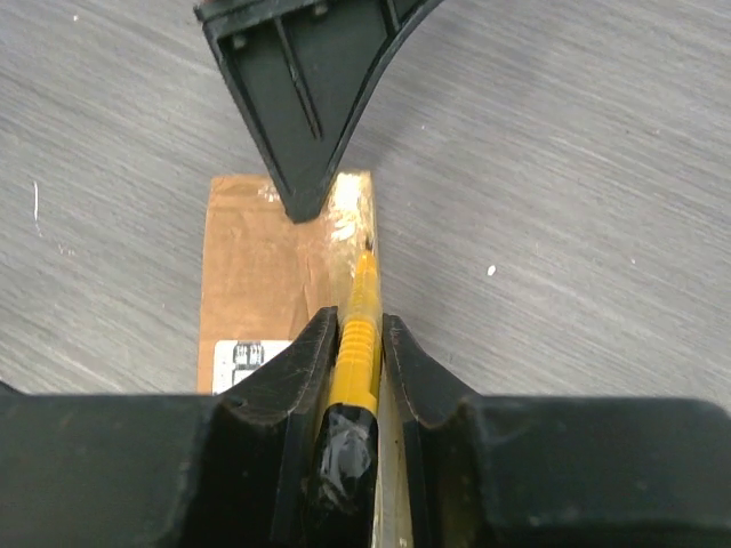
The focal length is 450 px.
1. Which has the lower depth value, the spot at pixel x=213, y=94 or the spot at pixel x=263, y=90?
The spot at pixel x=263, y=90.
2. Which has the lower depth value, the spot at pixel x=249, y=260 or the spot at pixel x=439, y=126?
The spot at pixel x=249, y=260.
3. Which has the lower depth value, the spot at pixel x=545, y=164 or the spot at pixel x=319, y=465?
The spot at pixel x=319, y=465.
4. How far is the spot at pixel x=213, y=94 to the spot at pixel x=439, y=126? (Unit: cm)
14.3 cm.
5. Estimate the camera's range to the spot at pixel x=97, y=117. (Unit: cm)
28.0 cm.
